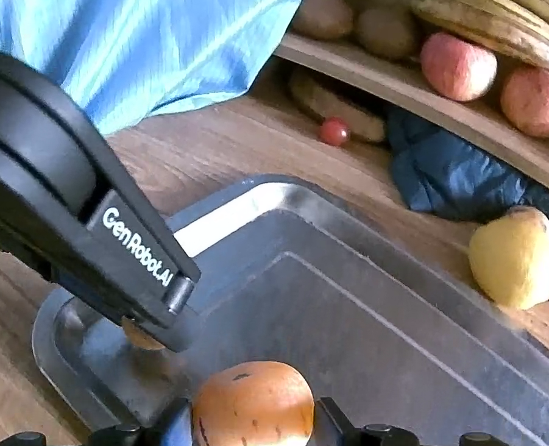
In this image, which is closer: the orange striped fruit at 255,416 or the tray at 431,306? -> The orange striped fruit.
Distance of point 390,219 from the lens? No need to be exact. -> 0.33 metres.
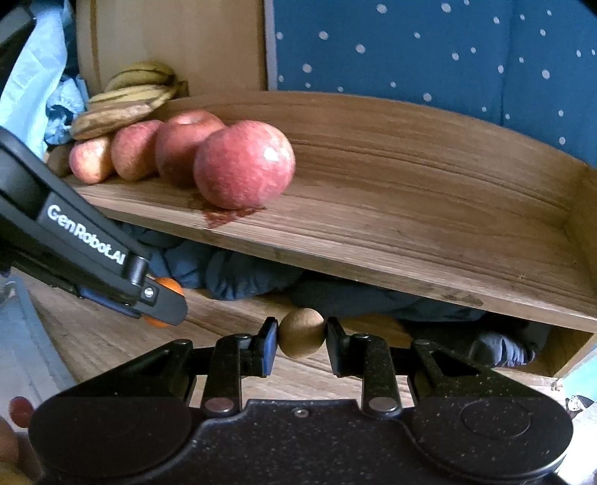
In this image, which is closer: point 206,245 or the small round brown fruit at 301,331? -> The small round brown fruit at 301,331.
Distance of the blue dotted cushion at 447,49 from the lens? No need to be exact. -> 0.14 metres.
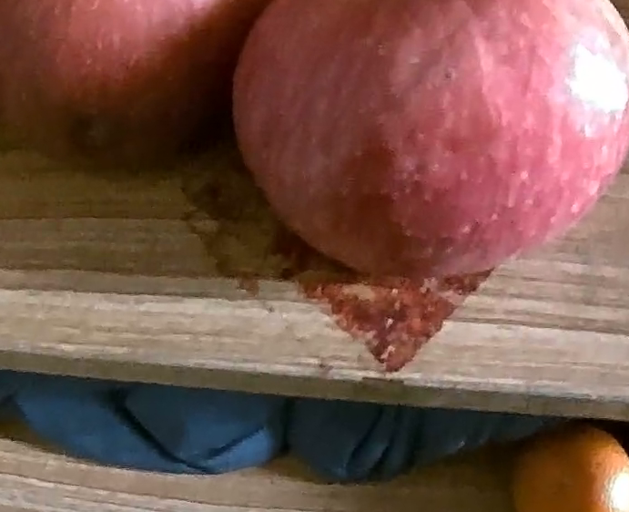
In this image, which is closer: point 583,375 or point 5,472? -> Point 583,375.
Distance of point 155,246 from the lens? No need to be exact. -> 0.13 metres.
